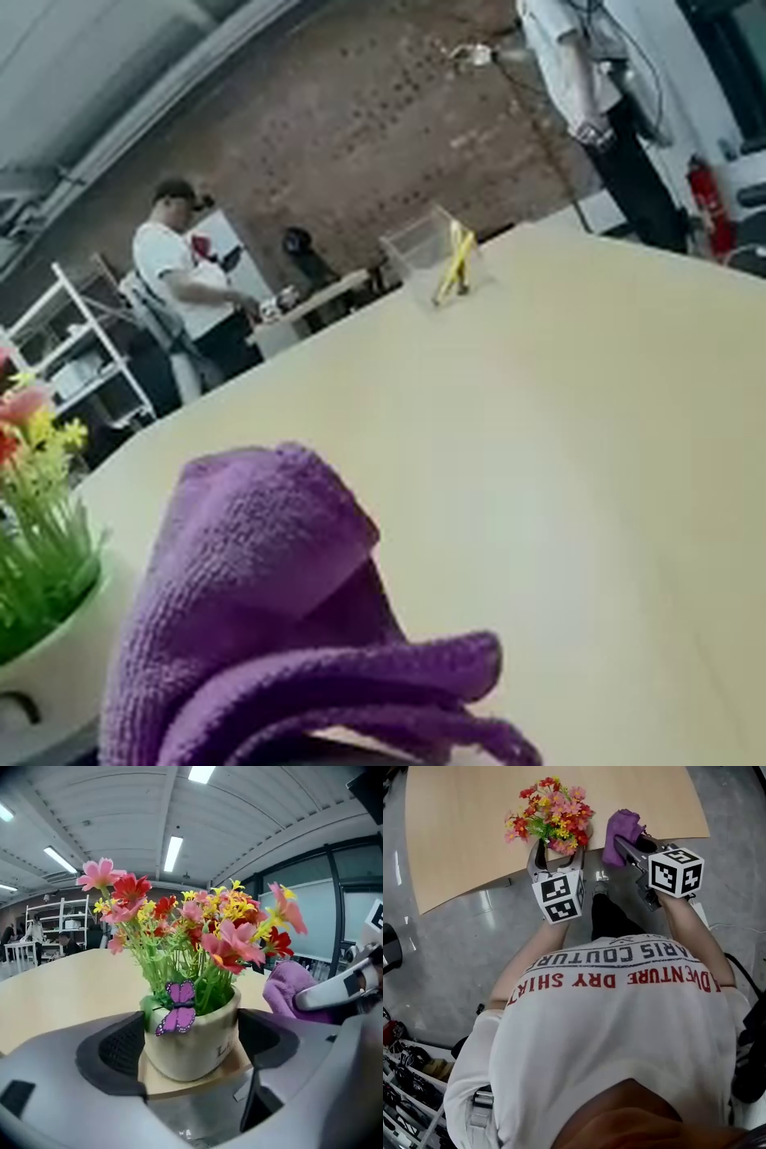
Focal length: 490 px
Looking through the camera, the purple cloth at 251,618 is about eight centimetres away.
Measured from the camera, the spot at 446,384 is forty-six centimetres away.
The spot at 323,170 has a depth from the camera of three hundred sixty-seven centimetres.
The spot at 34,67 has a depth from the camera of two hundred forty-three centimetres.
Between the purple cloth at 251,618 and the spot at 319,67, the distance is four hundred eight centimetres.
